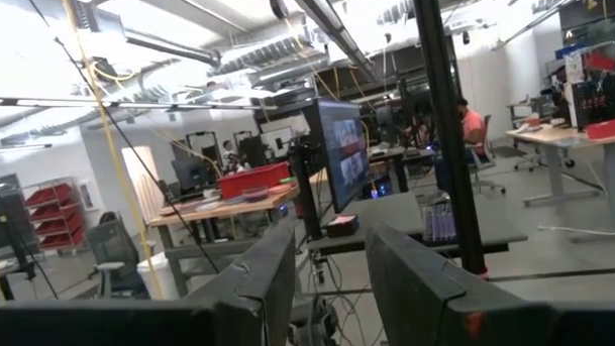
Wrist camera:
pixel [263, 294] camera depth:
0.060 meters
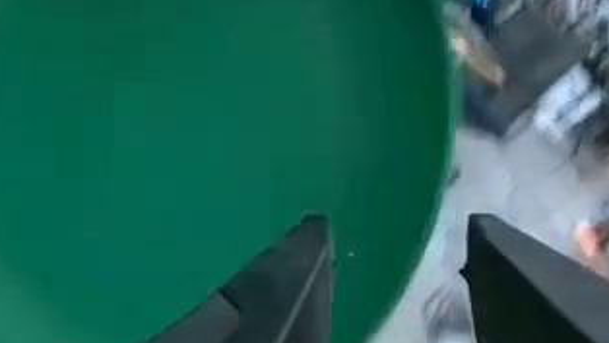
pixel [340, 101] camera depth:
0.243 meters
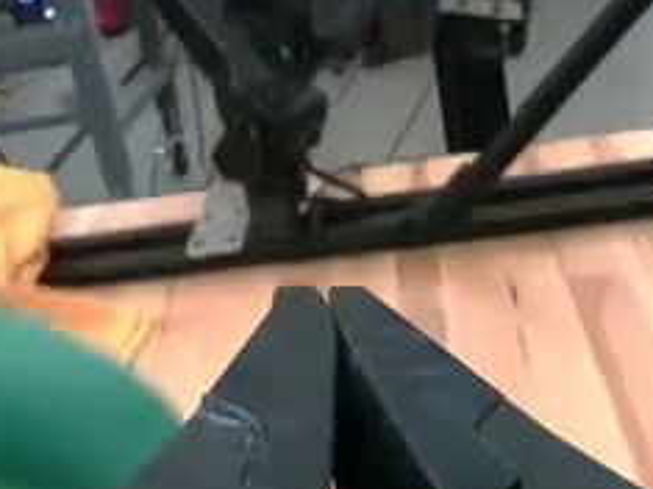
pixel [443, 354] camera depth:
0.085 meters
